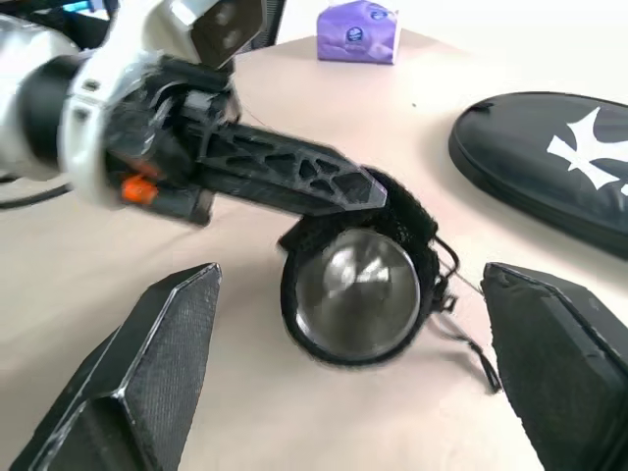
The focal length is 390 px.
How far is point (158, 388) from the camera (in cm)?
6.5
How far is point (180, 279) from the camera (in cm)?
8.3
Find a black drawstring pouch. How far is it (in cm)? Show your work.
Pixel: (419, 230)
Opposite edges: (290, 336), (431, 219)
Size in the image = sqrt((431 - 290)^2 + (336 - 219)^2) = 183 px
Actual size: about 7.7 cm
Distance from the camera = focal length * actual size / size in the image = 390 * 7.7 / 183 = 16.4 cm
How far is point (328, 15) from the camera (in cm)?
55.9
